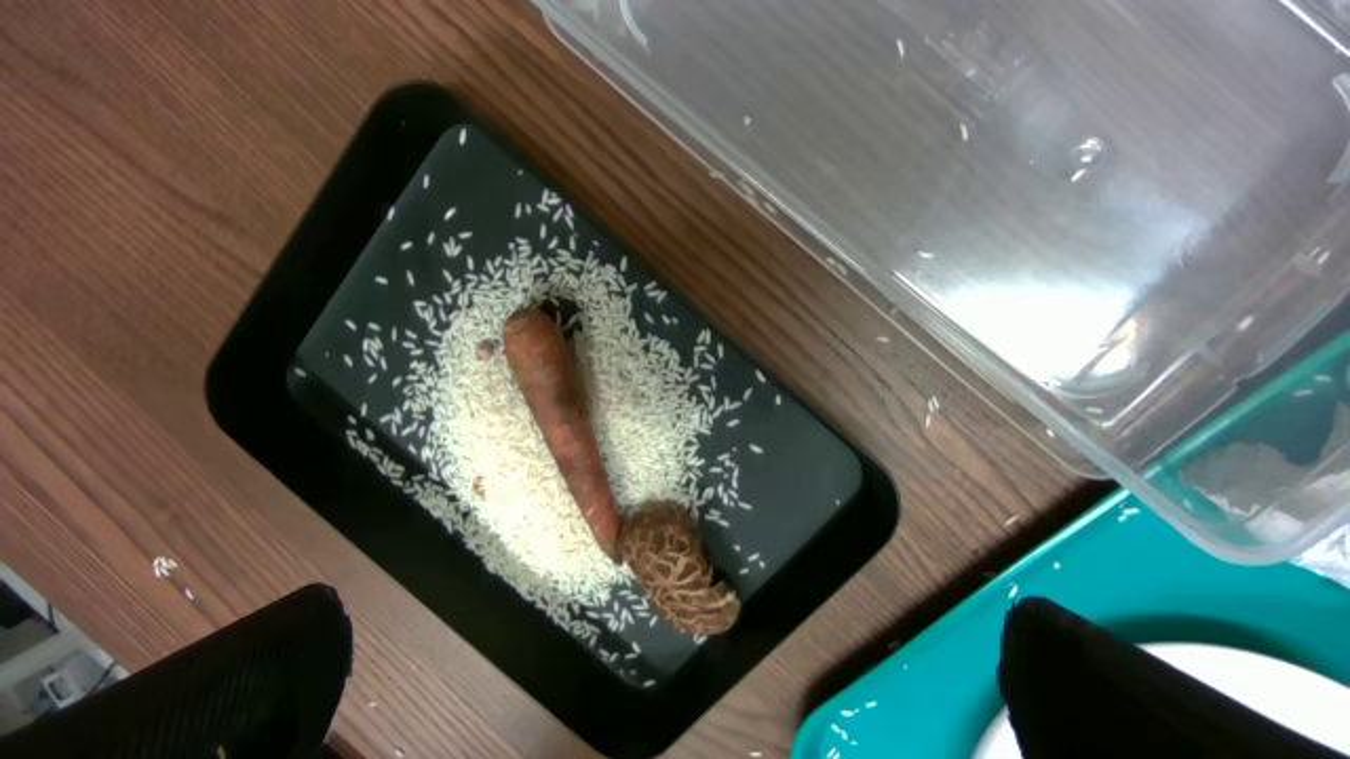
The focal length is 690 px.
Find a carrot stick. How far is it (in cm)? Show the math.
Location: (536, 348)
Endpoints: (517, 312), (620, 524)
Size in the image = √((620 − 517)² + (524 − 312)²) = 236 px
Real size ≈ 10.8 cm
Distance = focal length × real size / size in the image = 690 × 10.8 / 236 = 31.6 cm
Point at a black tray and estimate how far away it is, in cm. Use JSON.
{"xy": [629, 682], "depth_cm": 34.7}
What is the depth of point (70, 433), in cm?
37.2
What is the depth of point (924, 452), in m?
0.305
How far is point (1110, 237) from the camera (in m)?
0.274
